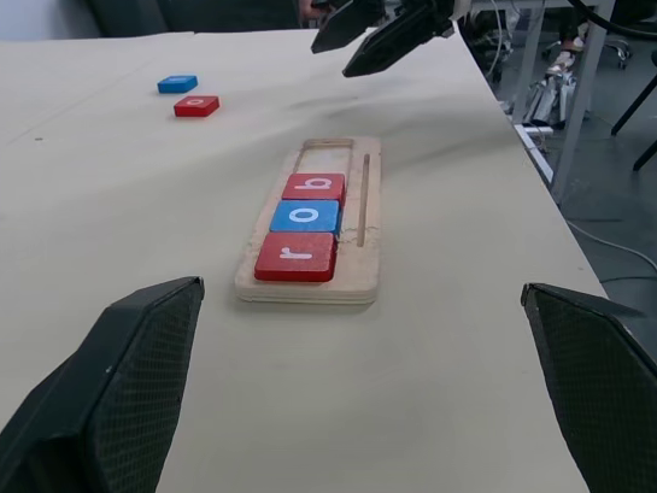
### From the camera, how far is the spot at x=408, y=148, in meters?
0.318 m.

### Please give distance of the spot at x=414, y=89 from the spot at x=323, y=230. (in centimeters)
24.9 cm.

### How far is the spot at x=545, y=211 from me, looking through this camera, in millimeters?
246 mm.

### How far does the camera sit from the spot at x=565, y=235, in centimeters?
22.6 cm.

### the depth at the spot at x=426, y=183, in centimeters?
27.7 cm.

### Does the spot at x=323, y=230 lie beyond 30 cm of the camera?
No.

